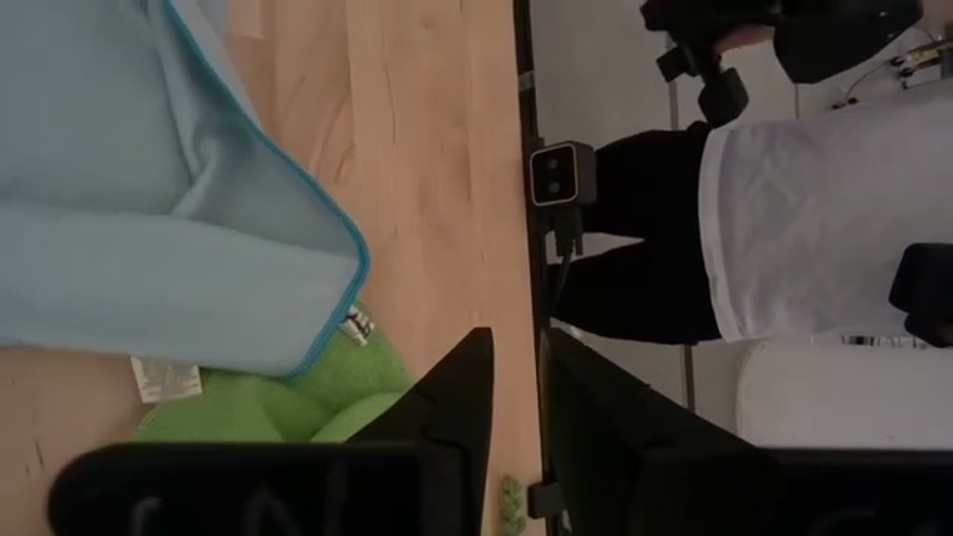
Starting from the current fingertip position, how should the arm move in the gripper frame to reach the cloth at x=319, y=407 (millimeters)?
Answer:
left by 101 millimetres, down by 108 millimetres, forward by 132 millimetres
How far sideways, vertically and forward or back is the white tag at x=170, y=381 from the tool tip (millimeters)?
Answer:
left by 159 millimetres, down by 72 millimetres, forward by 100 millimetres
To center the gripper on the light blue towel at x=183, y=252, go left or right?
Answer:
left
Along the approach direction, how far must the gripper still advance to reach the light blue towel (millimeters)?
Answer:
131 millimetres
